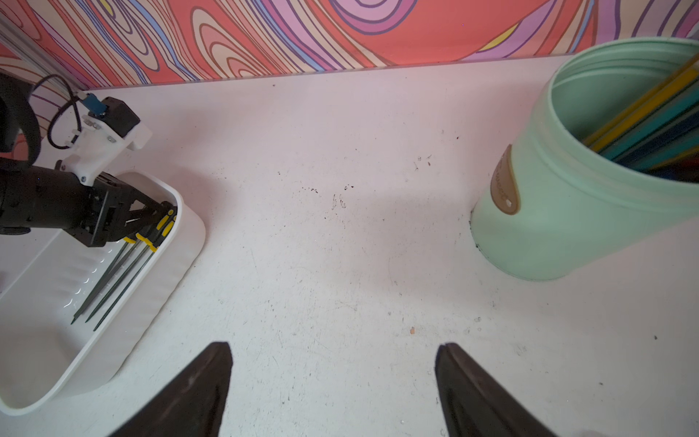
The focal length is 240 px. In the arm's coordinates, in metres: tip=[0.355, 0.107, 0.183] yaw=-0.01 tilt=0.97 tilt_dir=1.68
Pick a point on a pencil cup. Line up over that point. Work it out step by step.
Pencil cup: pixel (564, 207)
Where the gripper would land: (369, 360)
Gap right in the picture ≈ 0.135 m
Gap up in the picture ≈ 0.080 m
Picture right, in the arm's axes = (cos(yaw), sin(yaw)) = (cos(-0.01), sin(-0.01)) = (1.000, -0.010)
Picture up, in the arm's axes = (-sin(yaw), cos(yaw)) = (0.010, 1.000)
Move = gap right × picture right + gap up × picture up = 0.135 × (1.000, -0.010) + 0.080 × (0.010, 1.000) = (0.136, 0.079) m
Target = tip + move = (0.355, 0.107) + (0.136, 0.079) = (0.491, 0.186) m
Length of the move = √(0.136² + 0.079²) = 0.157 m
Lined up to begin with (within 0.02 m)? 0.157 ≥ 0.02, so no
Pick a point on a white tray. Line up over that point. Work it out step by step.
White tray: pixel (59, 358)
Where the gripper would land: (369, 360)
Gap right in the picture ≈ -0.383 m
Gap up in the picture ≈ -0.004 m
Picture right, in the arm's axes = (cos(yaw), sin(yaw)) = (cos(-0.01), sin(-0.01)) = (1.000, -0.010)
Picture up, in the arm's axes = (-sin(yaw), cos(yaw)) = (0.010, 1.000)
Move = gap right × picture right + gap up × picture up = -0.383 × (1.000, -0.010) + (-0.004) × (0.010, 1.000) = (-0.383, 0.000) m
Target = tip + move = (0.355, 0.107) + (-0.383, 0.000) = (-0.028, 0.107) m
Length of the move = √((-0.383)² + 0.000²) = 0.383 m
Lined up to begin with (within 0.02 m)? 0.383 ≥ 0.02, so no
